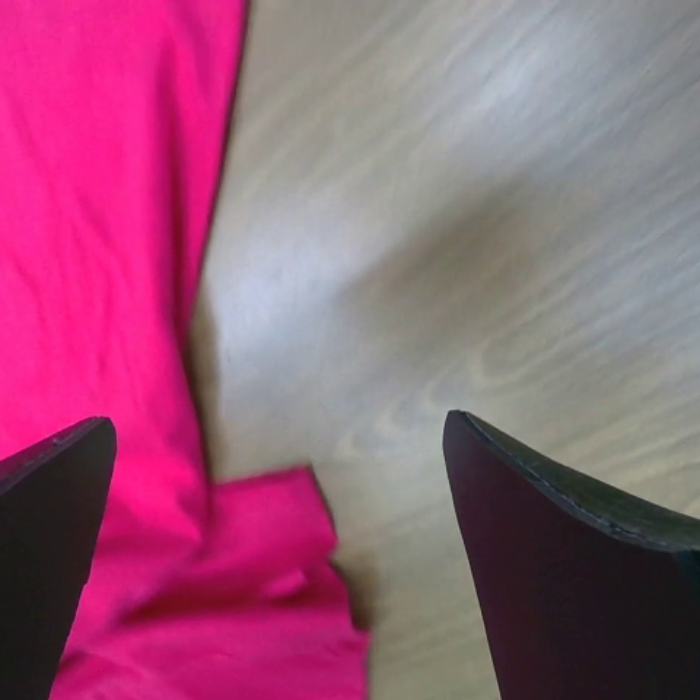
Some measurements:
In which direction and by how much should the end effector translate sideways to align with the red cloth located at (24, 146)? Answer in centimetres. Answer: left 11.9cm
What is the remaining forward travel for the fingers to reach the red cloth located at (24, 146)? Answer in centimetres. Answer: approx. 15.9cm
